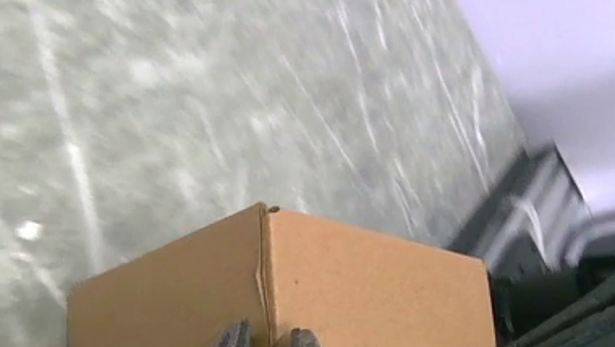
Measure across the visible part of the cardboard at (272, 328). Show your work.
Actual span ≈ 14.5 cm
Edge pixels: (69, 346), (489, 309)
Span in pixels = sqrt((489 - 69)^2 + (346 - 309)^2) = 422 px
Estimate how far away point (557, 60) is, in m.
0.622
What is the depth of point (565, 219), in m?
0.623
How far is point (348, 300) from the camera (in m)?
0.168
